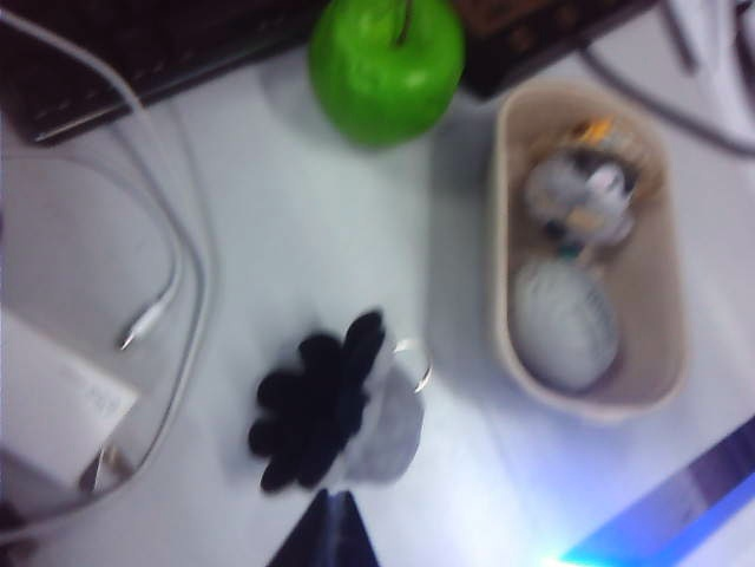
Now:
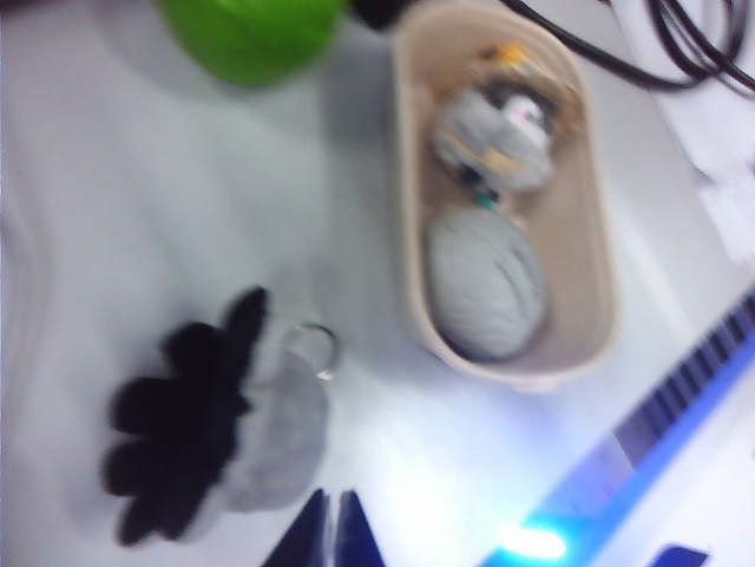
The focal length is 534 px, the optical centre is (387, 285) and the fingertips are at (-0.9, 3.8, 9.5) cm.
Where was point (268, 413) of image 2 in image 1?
[380, 409]
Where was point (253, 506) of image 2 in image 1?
[363, 477]
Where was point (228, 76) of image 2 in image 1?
[356, 136]
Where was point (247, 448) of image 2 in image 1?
[364, 432]
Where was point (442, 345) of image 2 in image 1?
[521, 373]
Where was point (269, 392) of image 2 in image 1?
[381, 393]
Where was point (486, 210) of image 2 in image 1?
[568, 261]
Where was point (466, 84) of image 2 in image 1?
[558, 152]
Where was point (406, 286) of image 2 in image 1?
[493, 320]
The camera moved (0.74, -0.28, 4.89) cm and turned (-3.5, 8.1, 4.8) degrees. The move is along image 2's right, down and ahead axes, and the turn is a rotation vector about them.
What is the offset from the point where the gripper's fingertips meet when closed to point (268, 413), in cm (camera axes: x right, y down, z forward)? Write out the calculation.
Match in image 1: (380, 409)
Lens distortion: small
Without the rotation = (380, 409) rotated by (3.5, -8.1, -4.8) degrees = (314, 379)
Disparity in x = 314 - 268 = 46 px
Pixels from centre = 314 - 387 = -73 px
Depth = (focal length · move right - pixels from centre · move ahead) / disparity = (534 · 0.74 - (-73) · 4.89) / 46 = (395.16 - (-356.97)) / 46 = 752.13 / 46 = 16.4 cm
Right of the camera = (x - centre x) · depth / focal length = (268 - 387) · 16.4 / 534 = -3.7 cm
Down from the camera = (y - centre y) · depth / focal length = (413 - 285) · 16.4 / 534 = 3.9 cm
From the fingertips = (right, down, depth) - fingertips = (-3.7, 3.9, 16.4) - (-0.9, 3.8, 9.5) = (-2.8, 0.1, 6.9) cm
Between the fingers? no
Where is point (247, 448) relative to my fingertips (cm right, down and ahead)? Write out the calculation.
Match in image 1: (364, 432)
Lens distortion: small
Without the rotation = (364, 432) rotated by (3.5, -8.1, -4.8) degrees = (300, 404)
Disparity in x = 300 - 247 = 53 px
Pixels from centre = 300 - 387 = -87 px
Depth = (focal length · move right - pixels from centre · move ahead) / disparity = (534 · 0.74 - (-87) · 4.89) / 53 = (395.16 - (-425.43)) / 53 = 820.59 / 53 = 15.5 cm
Right of the camera = (x - centre x) · depth / focal length = (247 - 387) · 15.5 / 534 = -4.1 cm
Down from the camera = (y - centre y) · depth / focal length = (448 - 285) · 15.5 / 534 = 4.7 cm
From the fingertips = (right, down, depth) - fingertips = (-4.1, 4.7, 15.5) - (-0.9, 3.8, 9.5) = (-3.2, 0.9, 6.0) cm
Between the fingers? no
